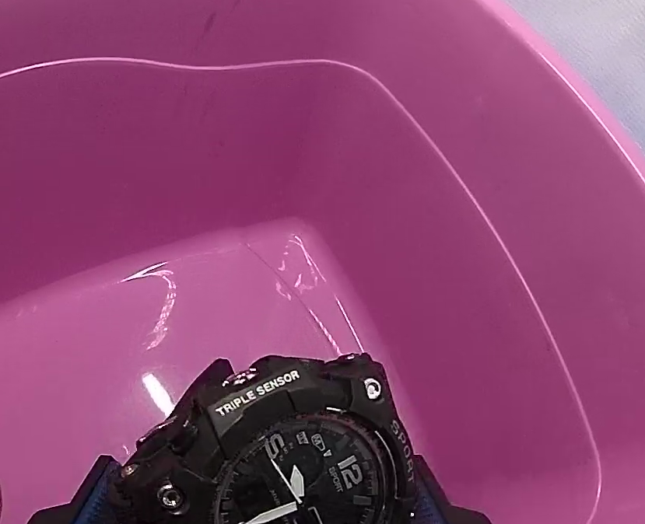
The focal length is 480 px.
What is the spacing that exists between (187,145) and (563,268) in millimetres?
158

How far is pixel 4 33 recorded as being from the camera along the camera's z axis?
0.376 ft

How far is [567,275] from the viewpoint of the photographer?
0.531 feet

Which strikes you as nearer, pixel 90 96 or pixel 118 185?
pixel 90 96

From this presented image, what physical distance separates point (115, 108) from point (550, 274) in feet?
0.57

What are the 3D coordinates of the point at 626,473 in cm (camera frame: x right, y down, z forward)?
(11.8, 7.1, 14.1)

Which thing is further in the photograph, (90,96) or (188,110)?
(188,110)

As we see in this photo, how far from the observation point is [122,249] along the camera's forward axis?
0.759 ft

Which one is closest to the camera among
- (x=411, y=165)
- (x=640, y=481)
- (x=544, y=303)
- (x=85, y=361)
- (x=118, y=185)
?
(x=640, y=481)

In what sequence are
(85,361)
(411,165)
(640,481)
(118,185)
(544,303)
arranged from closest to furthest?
1. (640,481)
2. (544,303)
3. (118,185)
4. (411,165)
5. (85,361)

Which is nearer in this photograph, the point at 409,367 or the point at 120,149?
the point at 120,149

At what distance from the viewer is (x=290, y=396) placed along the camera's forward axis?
0.10 m

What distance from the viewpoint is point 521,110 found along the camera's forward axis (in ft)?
0.53

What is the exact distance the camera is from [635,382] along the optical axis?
0.14m

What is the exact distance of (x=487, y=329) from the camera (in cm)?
20.4

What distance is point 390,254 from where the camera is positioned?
9.93 inches

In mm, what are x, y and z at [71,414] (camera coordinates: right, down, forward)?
(-135, 79, 224)

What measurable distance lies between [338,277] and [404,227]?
72 mm

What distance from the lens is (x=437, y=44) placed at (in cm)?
17.7

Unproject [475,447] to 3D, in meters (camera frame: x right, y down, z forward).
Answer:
(0.080, 0.090, 0.221)

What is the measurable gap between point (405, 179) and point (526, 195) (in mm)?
67

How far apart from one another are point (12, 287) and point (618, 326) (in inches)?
10.45
